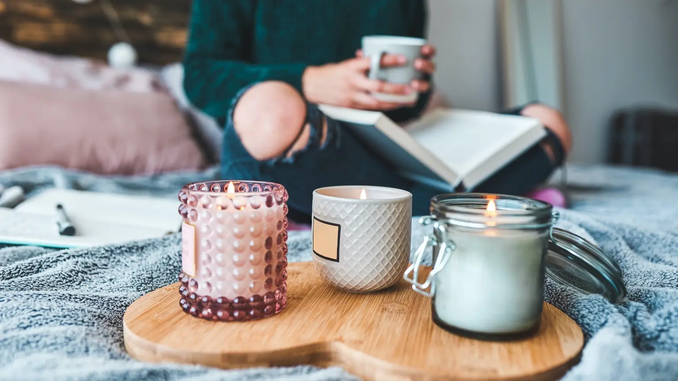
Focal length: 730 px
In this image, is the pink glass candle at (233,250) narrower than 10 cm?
Yes.
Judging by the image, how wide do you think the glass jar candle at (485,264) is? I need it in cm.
8.9 cm.
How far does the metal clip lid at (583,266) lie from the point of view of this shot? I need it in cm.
56.4 cm.
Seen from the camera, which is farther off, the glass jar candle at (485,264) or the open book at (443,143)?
The open book.
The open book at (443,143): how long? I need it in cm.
29.5 cm.
